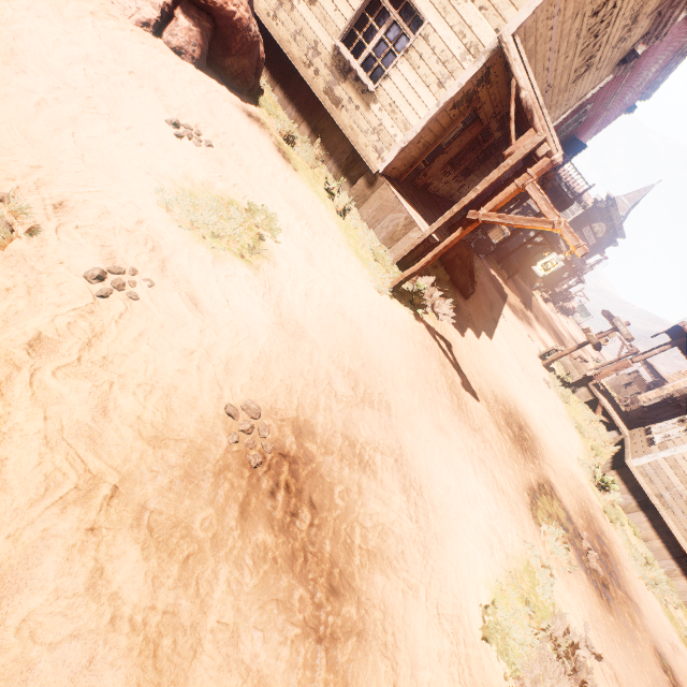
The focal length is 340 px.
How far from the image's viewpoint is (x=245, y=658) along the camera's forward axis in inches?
87.2

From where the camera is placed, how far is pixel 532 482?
23.6ft

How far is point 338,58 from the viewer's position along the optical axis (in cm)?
752

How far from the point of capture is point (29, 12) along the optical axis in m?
4.04

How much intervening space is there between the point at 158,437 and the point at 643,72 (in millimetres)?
25595

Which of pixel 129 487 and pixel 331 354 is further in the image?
pixel 331 354

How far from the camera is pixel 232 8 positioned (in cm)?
612

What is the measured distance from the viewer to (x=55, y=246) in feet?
9.02

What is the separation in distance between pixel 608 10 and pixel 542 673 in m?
12.4

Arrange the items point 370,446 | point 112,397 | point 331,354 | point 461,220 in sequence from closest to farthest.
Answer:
point 112,397
point 370,446
point 331,354
point 461,220

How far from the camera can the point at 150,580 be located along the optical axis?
2.10 meters

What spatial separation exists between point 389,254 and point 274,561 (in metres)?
6.87

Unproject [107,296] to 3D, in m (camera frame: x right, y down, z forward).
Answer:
(-1.95, -0.39, 2.84)

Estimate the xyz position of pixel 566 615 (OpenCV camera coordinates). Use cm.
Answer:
(324, 396, 500)

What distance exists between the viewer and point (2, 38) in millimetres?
3504

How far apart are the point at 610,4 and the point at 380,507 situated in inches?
450

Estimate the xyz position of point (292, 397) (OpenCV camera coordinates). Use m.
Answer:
(-0.55, 0.59, 3.72)

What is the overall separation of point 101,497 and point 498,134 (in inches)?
517

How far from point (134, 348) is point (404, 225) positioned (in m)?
6.53

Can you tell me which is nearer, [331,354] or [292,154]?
[331,354]

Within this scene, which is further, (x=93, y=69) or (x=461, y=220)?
(x=461, y=220)

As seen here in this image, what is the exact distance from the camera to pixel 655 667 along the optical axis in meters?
6.61

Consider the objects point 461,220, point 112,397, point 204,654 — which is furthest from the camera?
point 461,220
